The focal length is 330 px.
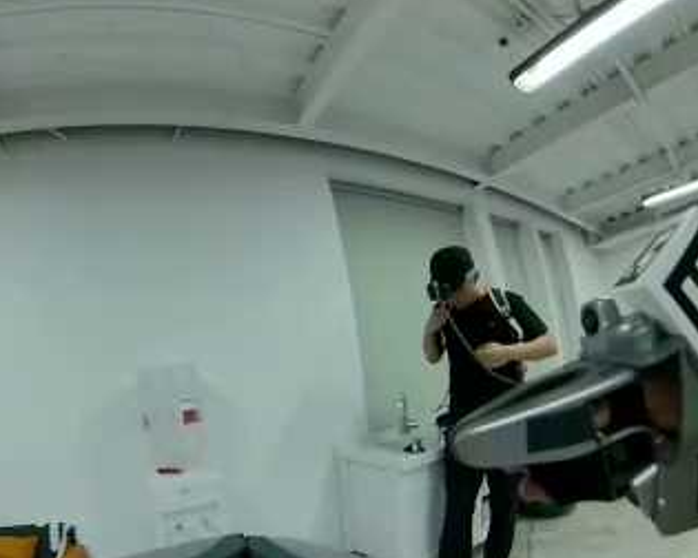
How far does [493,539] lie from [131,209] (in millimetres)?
2612

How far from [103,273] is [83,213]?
0.379 meters

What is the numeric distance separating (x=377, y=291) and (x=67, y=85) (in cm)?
241.0

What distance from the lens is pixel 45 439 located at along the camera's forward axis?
987mm

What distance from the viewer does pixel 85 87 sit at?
4.921ft

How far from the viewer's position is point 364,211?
9.200 feet

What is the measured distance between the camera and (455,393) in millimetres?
1555

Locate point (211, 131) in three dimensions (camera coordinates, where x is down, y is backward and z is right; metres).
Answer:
(-1.006, -2.084, -0.830)

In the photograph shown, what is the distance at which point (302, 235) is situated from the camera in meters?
2.161

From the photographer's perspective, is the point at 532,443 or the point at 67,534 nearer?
the point at 532,443

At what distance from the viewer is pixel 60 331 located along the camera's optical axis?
47.53 inches

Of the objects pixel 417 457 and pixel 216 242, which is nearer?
pixel 417 457

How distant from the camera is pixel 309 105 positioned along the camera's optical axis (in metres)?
2.074

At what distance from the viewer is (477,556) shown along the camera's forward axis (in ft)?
5.401

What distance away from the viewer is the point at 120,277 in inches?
57.60

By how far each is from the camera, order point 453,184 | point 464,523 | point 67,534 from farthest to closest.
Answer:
1. point 453,184
2. point 464,523
3. point 67,534

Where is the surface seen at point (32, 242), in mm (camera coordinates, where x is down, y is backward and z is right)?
(-302, -1261, -1563)

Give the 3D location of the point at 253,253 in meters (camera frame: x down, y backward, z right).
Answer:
(-0.162, -1.928, -0.540)

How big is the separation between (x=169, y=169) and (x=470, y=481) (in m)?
2.345

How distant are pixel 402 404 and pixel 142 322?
1630 millimetres

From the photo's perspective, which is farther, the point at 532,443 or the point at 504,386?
the point at 504,386

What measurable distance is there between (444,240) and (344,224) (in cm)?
112.9

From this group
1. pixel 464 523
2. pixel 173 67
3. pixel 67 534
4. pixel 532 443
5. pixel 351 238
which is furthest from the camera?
pixel 351 238
